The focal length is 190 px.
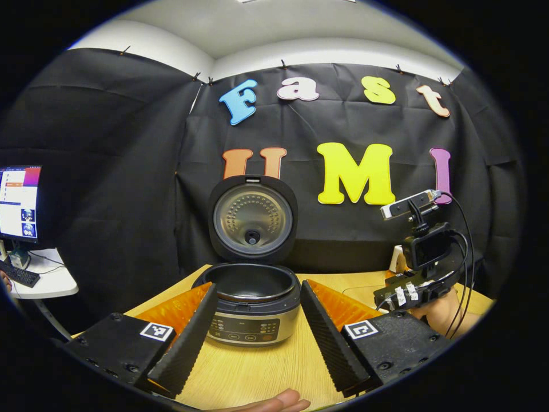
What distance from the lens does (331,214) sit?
0.716 metres

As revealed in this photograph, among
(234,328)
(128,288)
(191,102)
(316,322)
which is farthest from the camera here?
(191,102)

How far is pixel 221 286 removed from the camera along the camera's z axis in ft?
1.214

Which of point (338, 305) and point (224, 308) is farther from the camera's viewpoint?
point (224, 308)

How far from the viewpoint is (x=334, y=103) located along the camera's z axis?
0.724 metres

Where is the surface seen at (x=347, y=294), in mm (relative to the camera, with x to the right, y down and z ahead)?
(254, 338, 509)

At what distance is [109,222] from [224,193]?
628mm

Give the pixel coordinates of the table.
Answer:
(263,371)

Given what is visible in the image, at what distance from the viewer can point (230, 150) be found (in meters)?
0.854

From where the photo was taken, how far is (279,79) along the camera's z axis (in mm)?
831

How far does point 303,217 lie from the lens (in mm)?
742

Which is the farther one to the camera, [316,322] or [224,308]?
[224,308]

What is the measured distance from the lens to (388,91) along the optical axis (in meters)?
0.635

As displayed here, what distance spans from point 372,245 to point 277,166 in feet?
1.887

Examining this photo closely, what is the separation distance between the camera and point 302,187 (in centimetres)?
75.6

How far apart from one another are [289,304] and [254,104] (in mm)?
1022

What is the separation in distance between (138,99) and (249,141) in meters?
0.675

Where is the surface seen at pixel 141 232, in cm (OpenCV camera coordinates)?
(-63.1, 14.1, 68.7)
